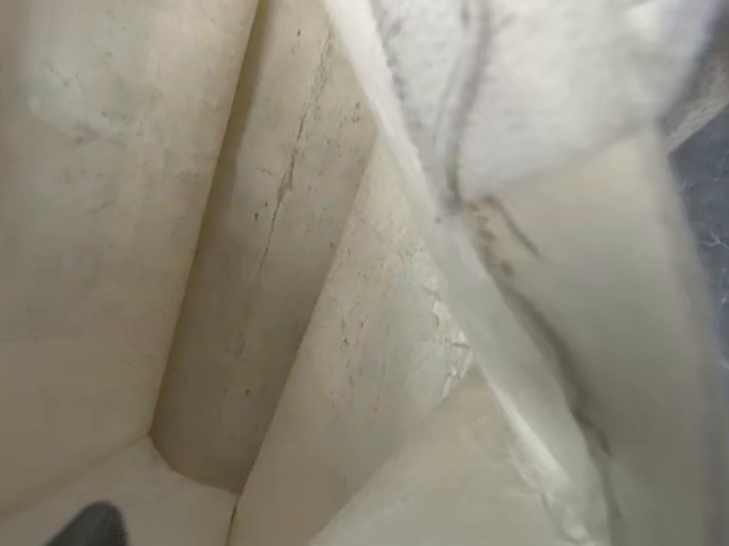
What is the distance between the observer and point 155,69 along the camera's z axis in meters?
0.272

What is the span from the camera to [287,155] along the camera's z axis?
1.089ft

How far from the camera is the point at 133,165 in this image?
28.6 centimetres

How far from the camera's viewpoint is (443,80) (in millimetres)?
65

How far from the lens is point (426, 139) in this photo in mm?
68

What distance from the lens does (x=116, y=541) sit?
4.00 inches
